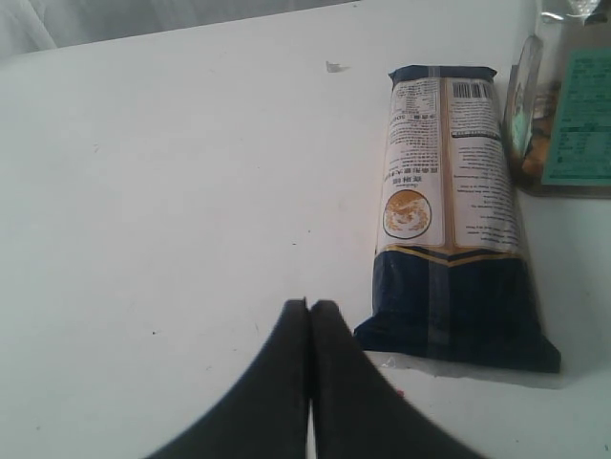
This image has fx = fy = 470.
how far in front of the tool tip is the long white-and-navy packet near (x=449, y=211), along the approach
Roughly 16.2 centimetres ahead of the tips.
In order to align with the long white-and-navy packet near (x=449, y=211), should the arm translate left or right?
Easy: right.
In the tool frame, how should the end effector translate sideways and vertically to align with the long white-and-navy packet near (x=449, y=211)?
Move the gripper 8.5 centimetres to the right and 2.9 centimetres down.
